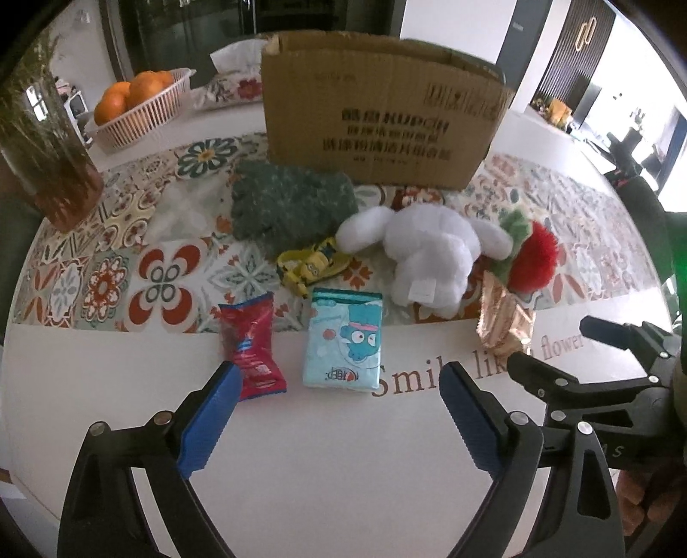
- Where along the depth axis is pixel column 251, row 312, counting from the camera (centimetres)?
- Pixel column 251, row 312 sits about 18.3 centimetres away.
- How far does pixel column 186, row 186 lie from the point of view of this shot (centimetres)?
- 26.7 centimetres, roughly.
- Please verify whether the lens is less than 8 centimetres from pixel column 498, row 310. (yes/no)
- no
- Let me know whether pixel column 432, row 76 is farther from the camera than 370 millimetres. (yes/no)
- no
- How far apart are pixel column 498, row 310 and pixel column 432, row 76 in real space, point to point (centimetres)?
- They're about 20.3 centimetres apart.
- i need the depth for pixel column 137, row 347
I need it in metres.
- The camera is 0.183 metres from pixel column 137, row 347.
